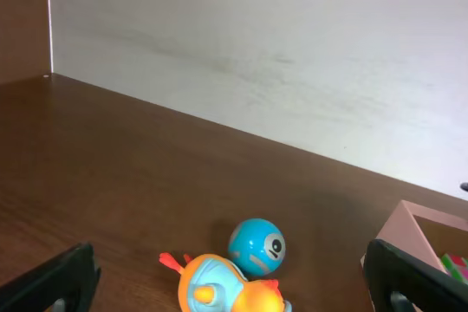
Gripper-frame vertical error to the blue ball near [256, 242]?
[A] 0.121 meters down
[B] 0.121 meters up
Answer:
[A] 0.121 meters down
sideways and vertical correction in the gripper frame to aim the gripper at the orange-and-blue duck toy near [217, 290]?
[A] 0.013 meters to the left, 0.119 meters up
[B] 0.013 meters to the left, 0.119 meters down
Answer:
[B] 0.013 meters to the left, 0.119 meters down
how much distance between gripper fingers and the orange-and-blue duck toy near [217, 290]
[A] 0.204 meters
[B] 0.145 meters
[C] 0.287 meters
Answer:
[B] 0.145 meters
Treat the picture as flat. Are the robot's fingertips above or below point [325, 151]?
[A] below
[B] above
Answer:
[A] below
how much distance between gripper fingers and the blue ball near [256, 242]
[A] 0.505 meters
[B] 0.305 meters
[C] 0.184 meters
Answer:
[C] 0.184 meters
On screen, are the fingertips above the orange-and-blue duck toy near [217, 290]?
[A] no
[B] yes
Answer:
[B] yes
